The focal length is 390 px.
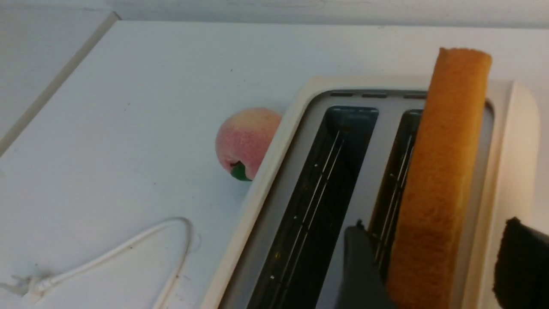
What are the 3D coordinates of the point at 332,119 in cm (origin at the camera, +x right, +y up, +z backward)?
(2.6, 2.2, -20.6)

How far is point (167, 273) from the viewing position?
0.400 metres

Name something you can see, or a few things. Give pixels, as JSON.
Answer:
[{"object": "slice", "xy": [445, 172]}]

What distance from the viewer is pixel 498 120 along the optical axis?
0.531 ft

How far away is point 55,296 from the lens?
17.55 inches

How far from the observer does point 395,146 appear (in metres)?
0.180

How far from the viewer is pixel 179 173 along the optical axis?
476 mm

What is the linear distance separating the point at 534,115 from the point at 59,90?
2.496 feet

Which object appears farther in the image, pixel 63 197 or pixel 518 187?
pixel 63 197

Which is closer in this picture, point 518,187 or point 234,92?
point 518,187

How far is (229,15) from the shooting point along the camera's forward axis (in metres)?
0.603

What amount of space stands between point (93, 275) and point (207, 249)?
14.9 cm

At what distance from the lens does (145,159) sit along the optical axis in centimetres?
51.6

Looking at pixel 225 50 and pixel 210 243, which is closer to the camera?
pixel 210 243

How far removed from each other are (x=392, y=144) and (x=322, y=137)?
1.46 inches

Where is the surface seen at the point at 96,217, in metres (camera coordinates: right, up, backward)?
(-0.234, -0.071, -0.492)

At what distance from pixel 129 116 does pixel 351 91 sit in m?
0.466

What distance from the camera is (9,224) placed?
55.7cm
